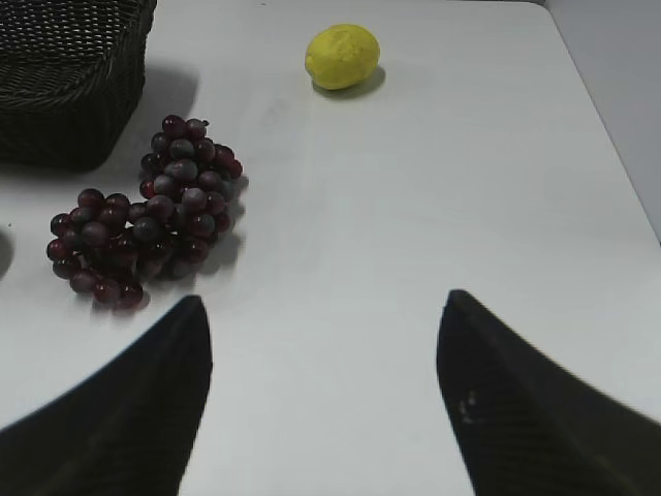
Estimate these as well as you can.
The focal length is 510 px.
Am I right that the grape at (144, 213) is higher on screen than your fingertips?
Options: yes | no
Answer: yes
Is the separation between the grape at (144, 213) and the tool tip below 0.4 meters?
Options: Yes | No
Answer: Yes
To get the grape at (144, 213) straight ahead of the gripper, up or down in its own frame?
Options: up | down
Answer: down
